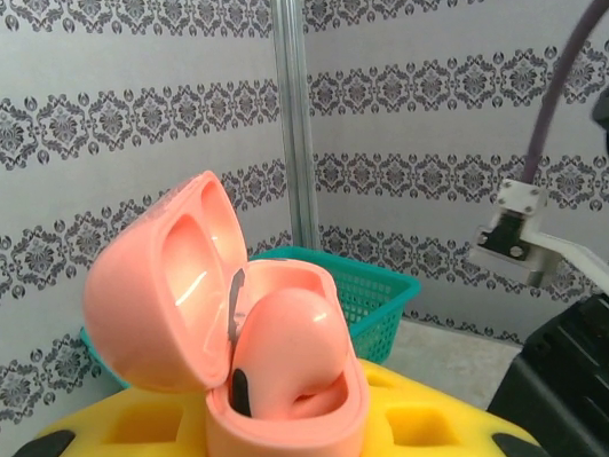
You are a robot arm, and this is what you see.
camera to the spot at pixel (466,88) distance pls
Approximately 625 millimeters.
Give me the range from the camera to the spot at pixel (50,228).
Approximately 481 millimeters.
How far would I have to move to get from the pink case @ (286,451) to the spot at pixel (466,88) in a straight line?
Approximately 652 millimeters.
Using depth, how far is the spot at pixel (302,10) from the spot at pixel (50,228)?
Approximately 515 millimeters.
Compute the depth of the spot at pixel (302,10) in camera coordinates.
Approximately 728 millimeters.
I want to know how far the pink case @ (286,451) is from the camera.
Approximately 53 millimeters.
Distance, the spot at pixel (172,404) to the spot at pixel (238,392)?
Approximately 16 millimeters.
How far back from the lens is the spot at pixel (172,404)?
Approximately 71 millimeters.
